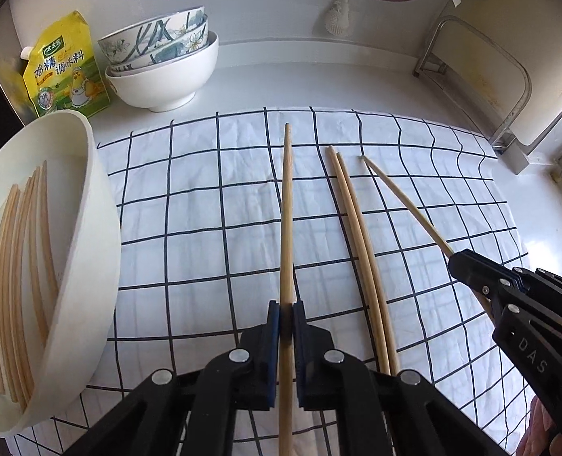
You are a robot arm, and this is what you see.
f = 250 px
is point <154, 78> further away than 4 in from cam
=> Yes.
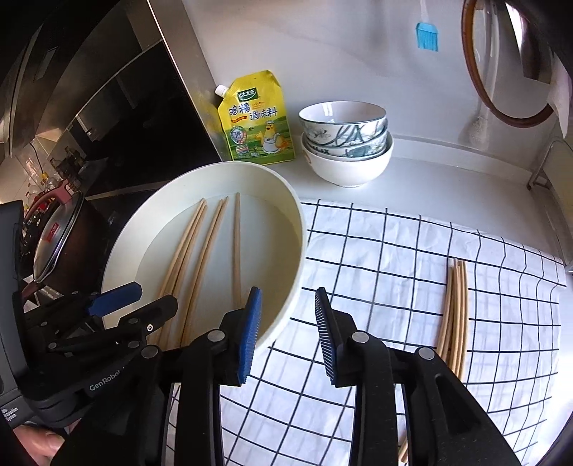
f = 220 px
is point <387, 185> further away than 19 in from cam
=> No.
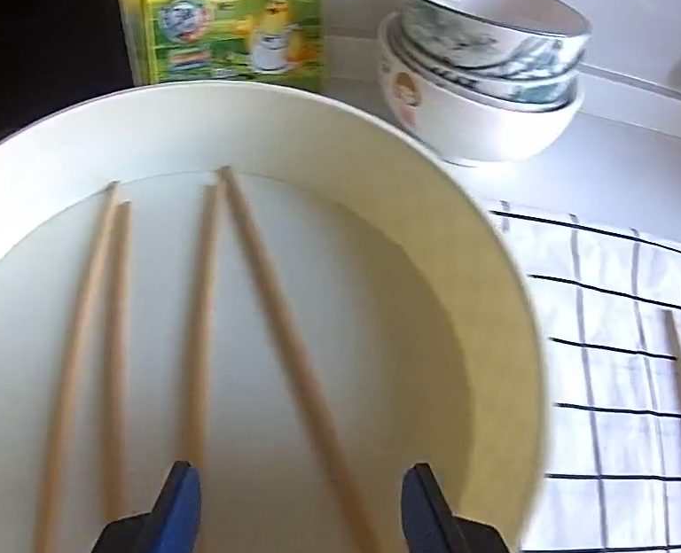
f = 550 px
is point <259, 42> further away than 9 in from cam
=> Yes.
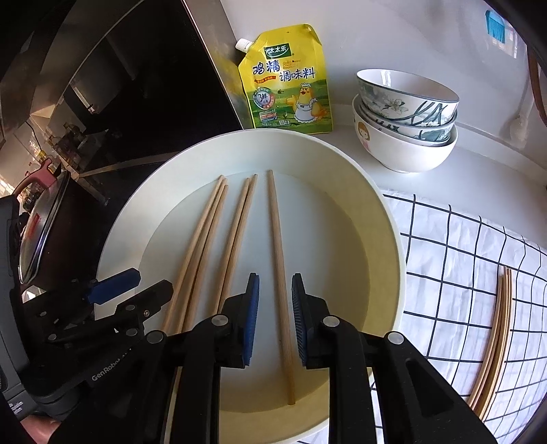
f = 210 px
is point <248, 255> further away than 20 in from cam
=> No.
